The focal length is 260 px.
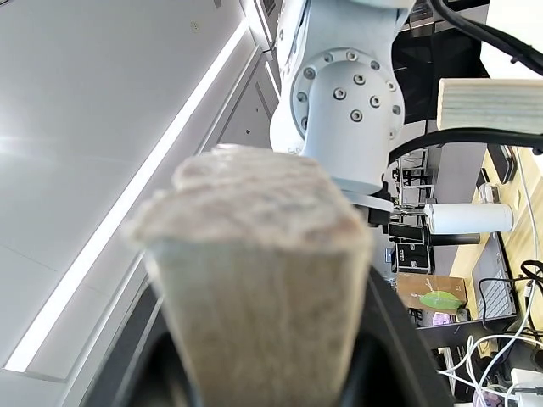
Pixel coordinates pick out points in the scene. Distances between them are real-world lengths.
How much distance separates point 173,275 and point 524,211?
799 mm

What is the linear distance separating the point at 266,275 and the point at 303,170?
3.4 cm

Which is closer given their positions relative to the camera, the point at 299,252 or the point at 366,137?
the point at 299,252

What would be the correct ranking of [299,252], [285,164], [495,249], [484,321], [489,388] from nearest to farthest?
[299,252] < [285,164] < [489,388] < [484,321] < [495,249]

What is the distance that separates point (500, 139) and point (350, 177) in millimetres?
117

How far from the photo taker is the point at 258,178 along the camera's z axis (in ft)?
0.22

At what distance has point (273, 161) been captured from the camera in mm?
74

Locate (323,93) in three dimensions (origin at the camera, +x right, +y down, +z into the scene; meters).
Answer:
(0.033, -0.072, 0.158)

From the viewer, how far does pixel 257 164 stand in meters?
0.07

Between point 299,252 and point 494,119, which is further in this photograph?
point 494,119

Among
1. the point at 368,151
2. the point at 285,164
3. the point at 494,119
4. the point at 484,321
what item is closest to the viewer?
the point at 285,164

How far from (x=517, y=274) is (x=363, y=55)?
30.44 inches

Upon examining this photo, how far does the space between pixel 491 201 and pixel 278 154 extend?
88.5 cm

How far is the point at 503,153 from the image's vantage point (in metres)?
0.64

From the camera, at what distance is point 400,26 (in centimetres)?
17.3

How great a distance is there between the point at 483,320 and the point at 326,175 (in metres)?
0.81

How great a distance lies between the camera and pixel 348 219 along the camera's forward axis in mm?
58

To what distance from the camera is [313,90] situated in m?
0.16

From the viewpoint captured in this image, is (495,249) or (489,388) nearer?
(489,388)

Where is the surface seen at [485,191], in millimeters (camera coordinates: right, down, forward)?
(620, -56, 738)

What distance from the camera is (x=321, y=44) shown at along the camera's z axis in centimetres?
16.4

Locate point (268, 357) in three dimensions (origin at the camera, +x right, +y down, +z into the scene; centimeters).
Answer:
(0.0, 3.1, 5.4)

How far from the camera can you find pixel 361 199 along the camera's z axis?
15.5 centimetres
